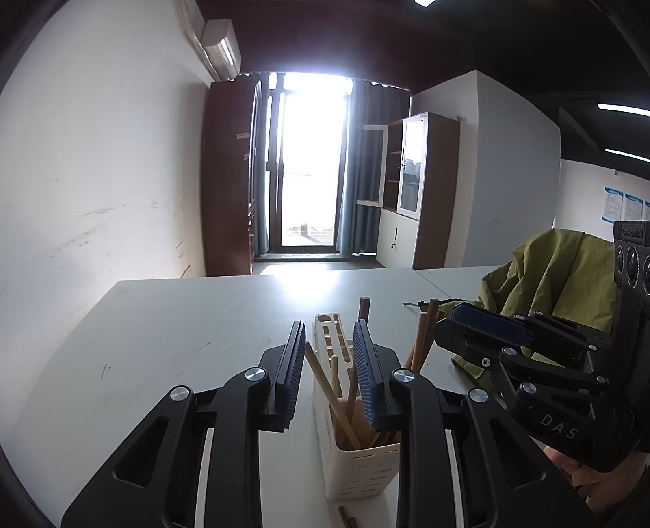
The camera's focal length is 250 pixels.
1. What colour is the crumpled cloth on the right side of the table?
The cloth is olive green.
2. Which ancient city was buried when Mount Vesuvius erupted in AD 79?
Pompeii
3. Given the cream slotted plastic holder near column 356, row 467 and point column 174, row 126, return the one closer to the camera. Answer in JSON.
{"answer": "cream slotted plastic holder near column 356, row 467"}
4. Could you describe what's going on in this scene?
Black gripper jaws reach over a white table toward a slotted plastic holder with wooden sticks in it, while another black device is held by a hand on the right. A crumpled piece of cloth lies on the table nearby. In the background, bright daylight comes through a tall glass door between curtains, with cabinets on either side.
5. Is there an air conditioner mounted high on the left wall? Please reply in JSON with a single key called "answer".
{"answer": "yes"}
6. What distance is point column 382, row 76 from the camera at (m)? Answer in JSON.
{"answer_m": 2.42}
